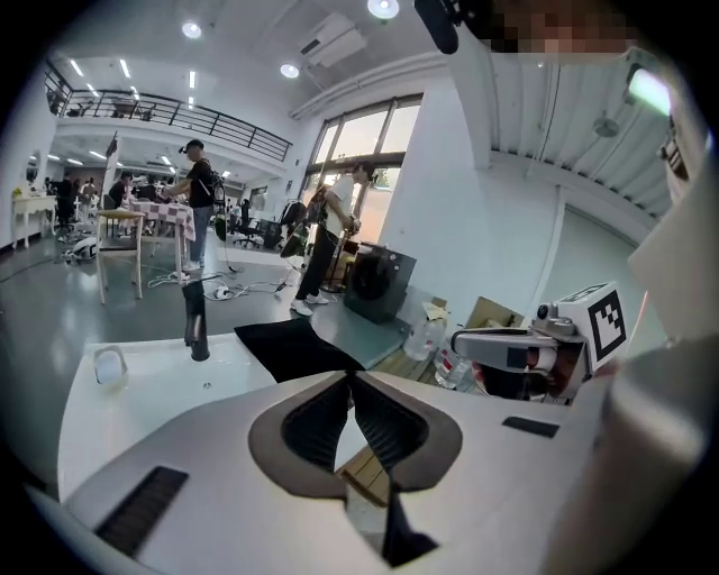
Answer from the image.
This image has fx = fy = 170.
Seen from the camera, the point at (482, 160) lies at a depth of 1.58 m.
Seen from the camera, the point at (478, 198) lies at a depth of 1.83 m.
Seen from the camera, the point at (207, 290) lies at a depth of 1.39 m.
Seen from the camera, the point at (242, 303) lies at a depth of 1.44 m.
